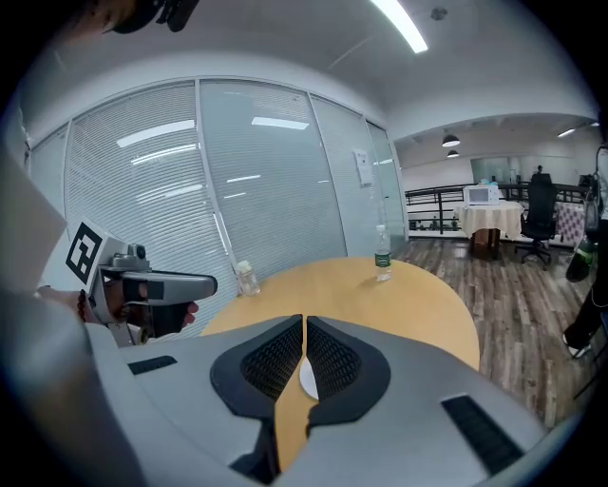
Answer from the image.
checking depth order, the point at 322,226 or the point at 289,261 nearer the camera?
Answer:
the point at 289,261
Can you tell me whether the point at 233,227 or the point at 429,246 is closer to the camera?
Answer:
the point at 233,227
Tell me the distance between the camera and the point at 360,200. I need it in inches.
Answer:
63.5 in
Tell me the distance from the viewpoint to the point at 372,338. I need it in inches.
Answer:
2.6 in
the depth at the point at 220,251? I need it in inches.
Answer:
32.9 in
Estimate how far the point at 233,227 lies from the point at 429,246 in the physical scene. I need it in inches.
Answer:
116.6 in
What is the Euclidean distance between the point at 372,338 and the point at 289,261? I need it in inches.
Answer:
41.8 in
